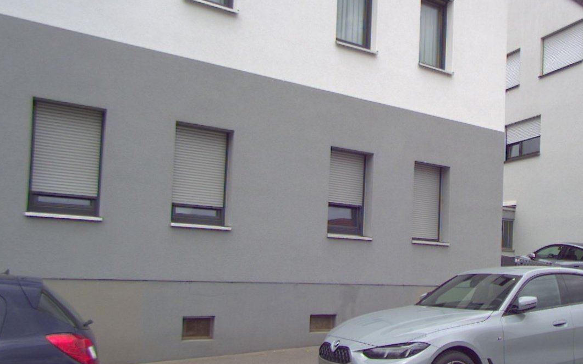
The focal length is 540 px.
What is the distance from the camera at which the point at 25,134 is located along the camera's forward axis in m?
7.83

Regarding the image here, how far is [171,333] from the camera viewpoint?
8.08m

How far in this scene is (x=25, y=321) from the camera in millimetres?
3930

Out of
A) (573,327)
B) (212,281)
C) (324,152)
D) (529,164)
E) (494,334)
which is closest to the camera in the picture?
(494,334)

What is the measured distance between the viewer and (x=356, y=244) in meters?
9.44

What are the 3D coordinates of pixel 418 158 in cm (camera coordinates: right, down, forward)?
(244, -45, 1029)

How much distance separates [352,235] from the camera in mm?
9465

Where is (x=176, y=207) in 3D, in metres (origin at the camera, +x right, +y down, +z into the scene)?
(-1.74, 0.39, 8.75)

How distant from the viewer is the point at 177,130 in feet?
28.7

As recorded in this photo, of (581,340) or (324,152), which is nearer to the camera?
(581,340)

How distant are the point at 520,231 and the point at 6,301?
18299 millimetres

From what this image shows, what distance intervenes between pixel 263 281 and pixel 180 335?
148cm

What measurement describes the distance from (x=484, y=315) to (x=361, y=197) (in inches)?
189

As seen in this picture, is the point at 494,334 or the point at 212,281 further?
the point at 212,281

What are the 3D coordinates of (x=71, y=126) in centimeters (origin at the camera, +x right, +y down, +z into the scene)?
(-296, -70, 816)

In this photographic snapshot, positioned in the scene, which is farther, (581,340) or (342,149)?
(342,149)

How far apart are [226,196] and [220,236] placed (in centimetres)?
60

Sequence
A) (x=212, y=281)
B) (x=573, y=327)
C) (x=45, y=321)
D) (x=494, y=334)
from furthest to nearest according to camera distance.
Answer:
(x=212, y=281)
(x=573, y=327)
(x=494, y=334)
(x=45, y=321)

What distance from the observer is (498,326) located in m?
5.14

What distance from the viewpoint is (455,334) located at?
16.4ft

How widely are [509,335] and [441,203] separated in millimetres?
5417

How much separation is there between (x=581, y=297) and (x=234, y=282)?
508 centimetres

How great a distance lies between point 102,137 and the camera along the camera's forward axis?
8.09m
